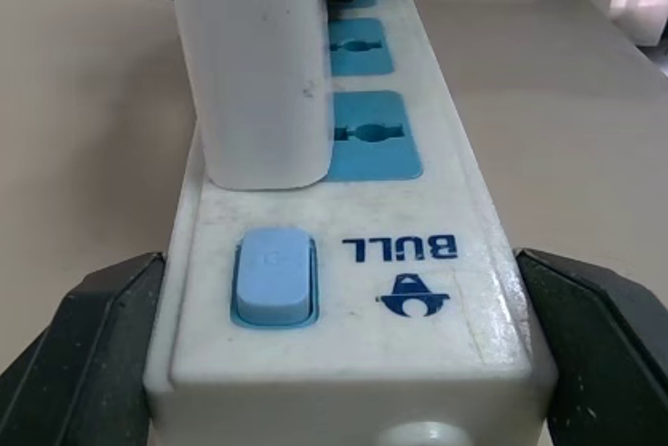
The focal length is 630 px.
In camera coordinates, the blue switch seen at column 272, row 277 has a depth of 9.5 cm.
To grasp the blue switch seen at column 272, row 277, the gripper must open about 1.2 cm.
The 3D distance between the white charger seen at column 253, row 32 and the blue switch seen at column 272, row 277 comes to 3.7 cm.
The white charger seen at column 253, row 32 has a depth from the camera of 9.5 cm.
